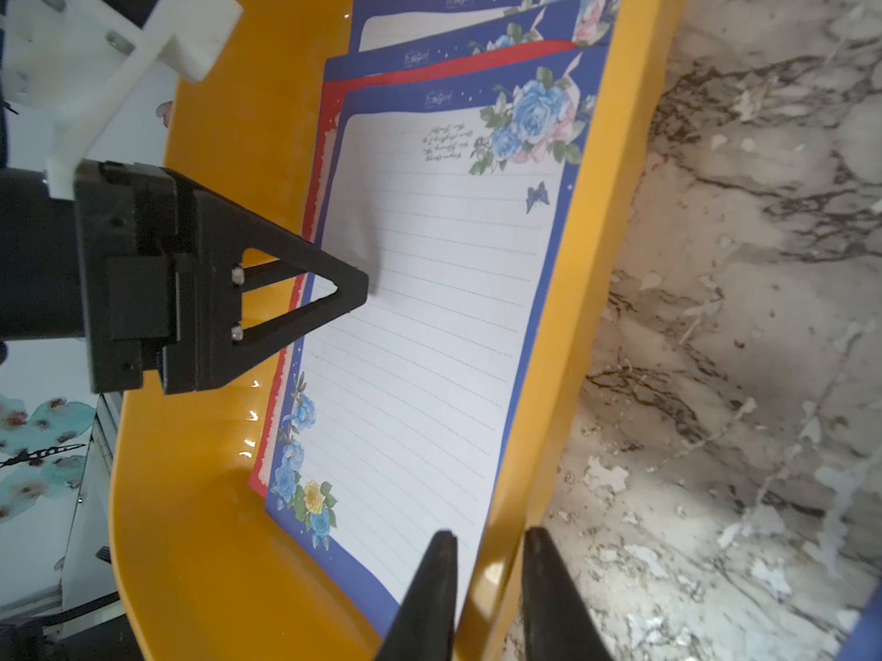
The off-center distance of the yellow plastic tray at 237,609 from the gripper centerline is 0.13 metres left.
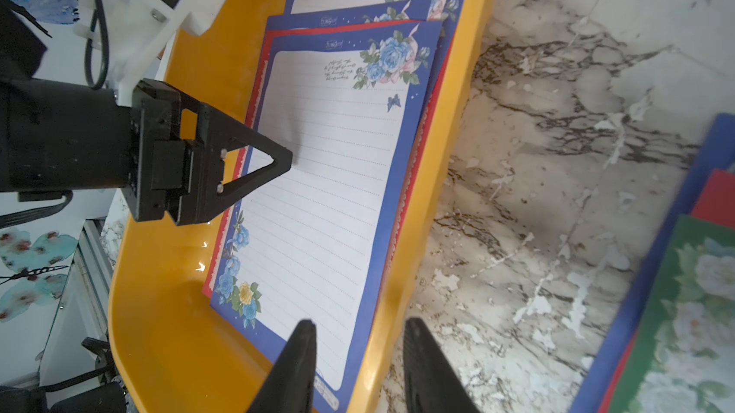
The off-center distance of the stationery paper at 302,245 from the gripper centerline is 0.04 metres left.
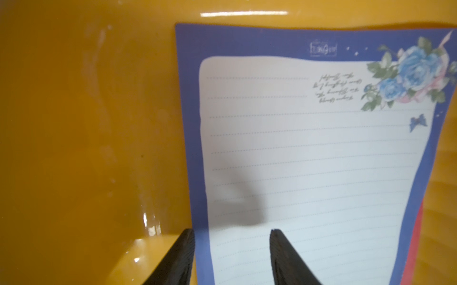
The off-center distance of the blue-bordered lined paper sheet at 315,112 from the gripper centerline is 0.05 metres right.
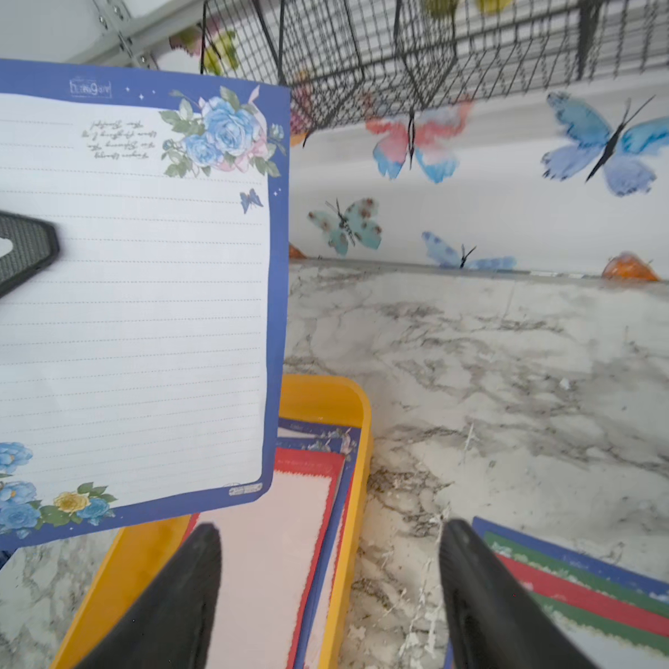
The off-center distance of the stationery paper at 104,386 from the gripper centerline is 0.10 metres left.
